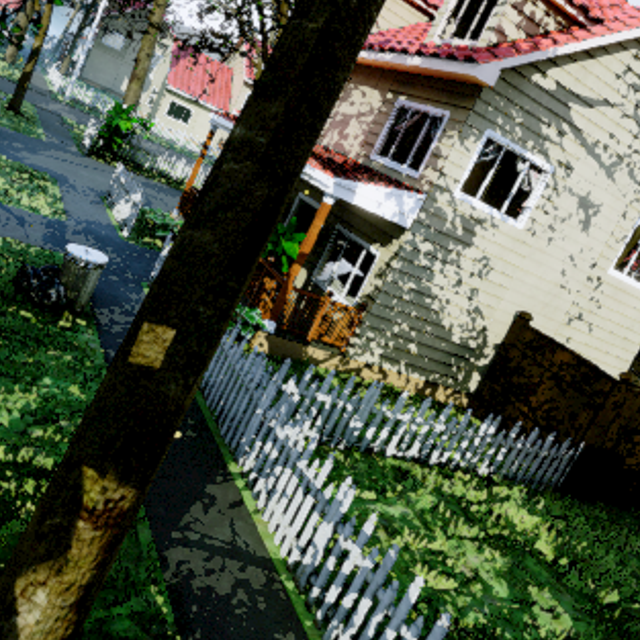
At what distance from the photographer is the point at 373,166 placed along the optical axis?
45.9 ft

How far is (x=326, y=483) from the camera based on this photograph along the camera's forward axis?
342 inches

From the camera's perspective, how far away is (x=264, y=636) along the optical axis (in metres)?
5.79

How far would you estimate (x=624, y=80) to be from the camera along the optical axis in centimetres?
1300

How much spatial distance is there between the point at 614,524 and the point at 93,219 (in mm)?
12869

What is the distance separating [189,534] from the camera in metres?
6.54

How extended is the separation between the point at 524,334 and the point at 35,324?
972 cm

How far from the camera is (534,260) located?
46.1 feet

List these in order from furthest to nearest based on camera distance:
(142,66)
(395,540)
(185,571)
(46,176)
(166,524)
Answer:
(142,66)
(46,176)
(395,540)
(166,524)
(185,571)

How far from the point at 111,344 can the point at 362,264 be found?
15.7 meters

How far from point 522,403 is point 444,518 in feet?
16.9

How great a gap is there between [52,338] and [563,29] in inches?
428

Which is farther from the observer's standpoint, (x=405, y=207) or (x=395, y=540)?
(x=405, y=207)

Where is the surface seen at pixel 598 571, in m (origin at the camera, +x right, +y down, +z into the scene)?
(4.00, 3.57, 9.88)

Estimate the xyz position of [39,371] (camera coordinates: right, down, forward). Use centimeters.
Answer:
(-346, 60, 804)

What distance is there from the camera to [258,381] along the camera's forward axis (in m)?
8.33

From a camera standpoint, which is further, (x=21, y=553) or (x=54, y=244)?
(x=54, y=244)

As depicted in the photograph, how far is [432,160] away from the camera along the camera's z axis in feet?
40.6

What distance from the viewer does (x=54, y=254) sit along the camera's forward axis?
12208mm

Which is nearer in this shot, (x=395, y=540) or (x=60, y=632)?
(x=60, y=632)

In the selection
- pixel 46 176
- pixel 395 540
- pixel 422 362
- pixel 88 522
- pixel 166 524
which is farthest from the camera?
pixel 46 176

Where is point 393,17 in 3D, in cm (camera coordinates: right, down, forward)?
(186, -774, 1609)

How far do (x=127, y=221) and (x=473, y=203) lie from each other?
8254 millimetres
